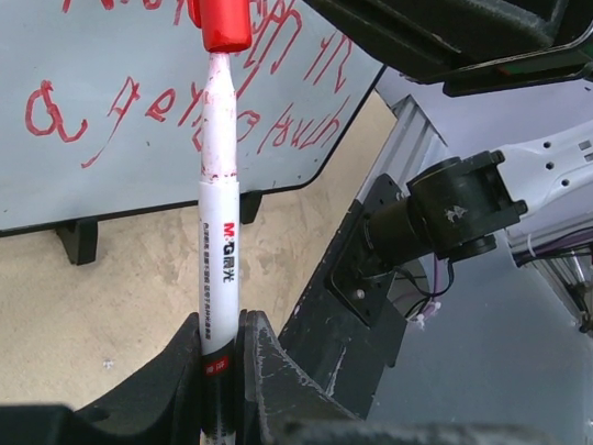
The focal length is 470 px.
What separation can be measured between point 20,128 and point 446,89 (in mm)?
191

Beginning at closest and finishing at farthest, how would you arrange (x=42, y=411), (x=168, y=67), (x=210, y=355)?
(x=42, y=411) < (x=210, y=355) < (x=168, y=67)

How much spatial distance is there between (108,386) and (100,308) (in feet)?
0.164

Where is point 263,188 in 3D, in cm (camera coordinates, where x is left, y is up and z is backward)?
(2.9, 2.9, -40.3)

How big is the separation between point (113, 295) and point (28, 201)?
0.287 ft

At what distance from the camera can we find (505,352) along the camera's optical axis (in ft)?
2.115

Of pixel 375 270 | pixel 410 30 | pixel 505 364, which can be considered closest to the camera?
pixel 410 30

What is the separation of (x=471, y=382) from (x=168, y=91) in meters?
0.483

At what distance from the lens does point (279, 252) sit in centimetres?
43.0

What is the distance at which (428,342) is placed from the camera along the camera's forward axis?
529 millimetres

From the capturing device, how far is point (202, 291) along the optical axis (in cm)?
11.4

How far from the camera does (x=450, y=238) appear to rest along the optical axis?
0.427 m

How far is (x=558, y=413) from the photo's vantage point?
68.5cm

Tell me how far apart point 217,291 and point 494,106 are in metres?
0.672

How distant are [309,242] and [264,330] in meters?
0.346

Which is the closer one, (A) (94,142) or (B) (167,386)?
(B) (167,386)

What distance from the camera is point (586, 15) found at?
0.108 metres

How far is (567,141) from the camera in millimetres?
407

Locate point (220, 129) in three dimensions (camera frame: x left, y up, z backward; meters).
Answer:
(0.018, 0.021, -0.107)

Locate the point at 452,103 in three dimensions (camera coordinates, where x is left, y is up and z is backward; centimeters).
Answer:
(-22.5, 17.1, -71.1)

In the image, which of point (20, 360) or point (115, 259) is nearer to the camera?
point (20, 360)

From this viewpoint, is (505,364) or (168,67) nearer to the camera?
(168,67)

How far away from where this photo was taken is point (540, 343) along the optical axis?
730mm
